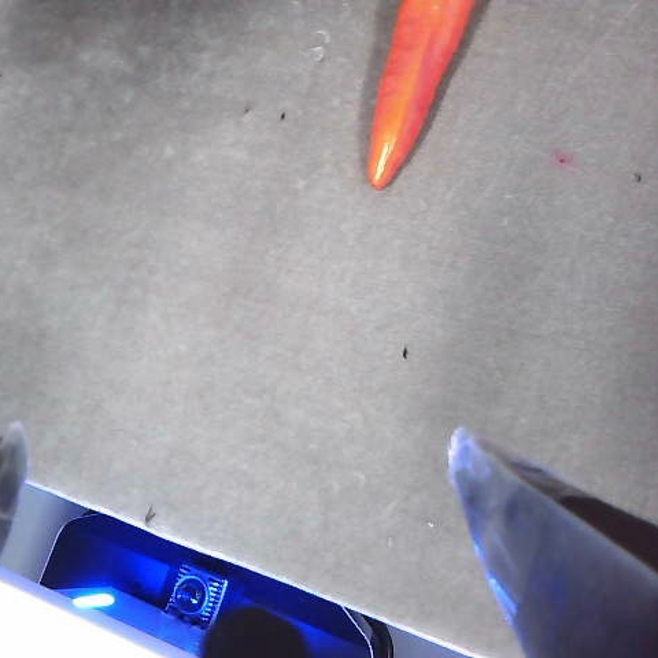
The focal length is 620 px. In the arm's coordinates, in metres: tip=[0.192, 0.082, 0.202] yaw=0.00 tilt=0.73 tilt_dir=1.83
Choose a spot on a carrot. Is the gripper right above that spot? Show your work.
Carrot: pixel (429, 28)
Where the gripper would land: (327, 502)
Offset right in the image ≈ 0.068 m
Offset up in the image ≈ 0.245 m
Image right, in the arm's axes = (cos(yaw), sin(yaw)) = (cos(0.00), sin(0.00)) = (1.000, 0.000)
Image up, in the arm's axes = (-sin(yaw), cos(yaw)) = (0.000, 1.000)
Move = offset right * image right + offset up * image up = 0.068 * (1.000, 0.000) + 0.245 * (0.000, 1.000) = (0.068, 0.245) m
Target = tip + move = (0.192, 0.082) + (0.068, 0.245) = (0.260, 0.327) m
Distance to move = sqrt(0.068^2 + 0.245^2) = 0.254 m
Lined up (within 0.02 m)? 0.254 >= 0.02, so no
